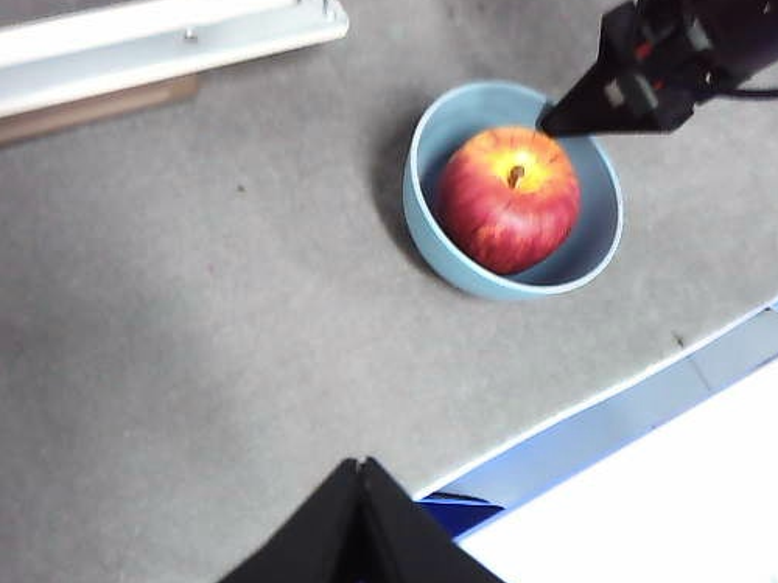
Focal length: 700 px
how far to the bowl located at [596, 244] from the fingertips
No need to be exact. About 0.29 m.
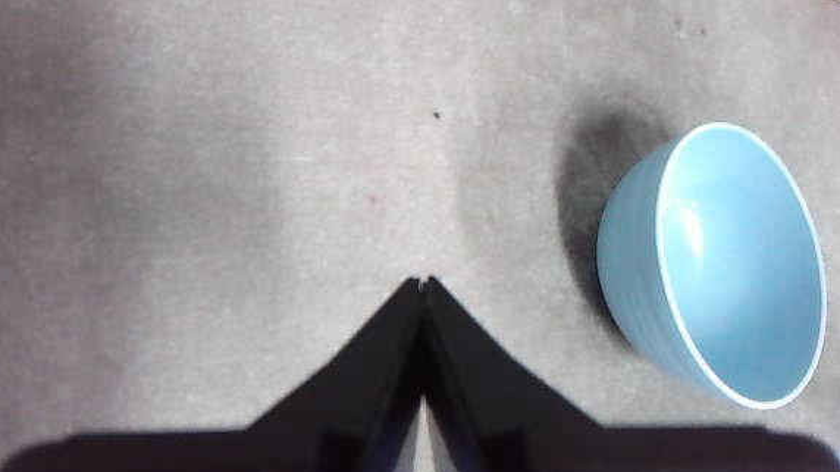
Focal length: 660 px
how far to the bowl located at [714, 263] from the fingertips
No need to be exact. About 0.27 m.
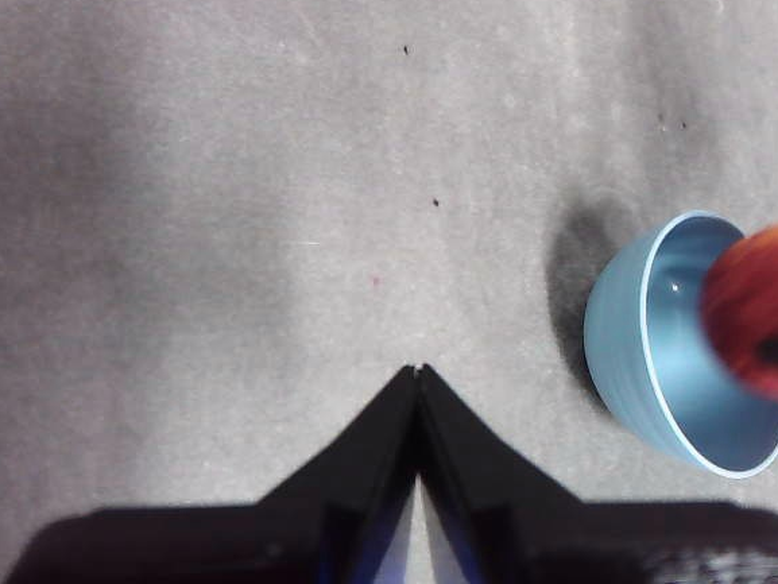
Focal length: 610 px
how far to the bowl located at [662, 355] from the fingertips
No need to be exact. About 0.25 m.
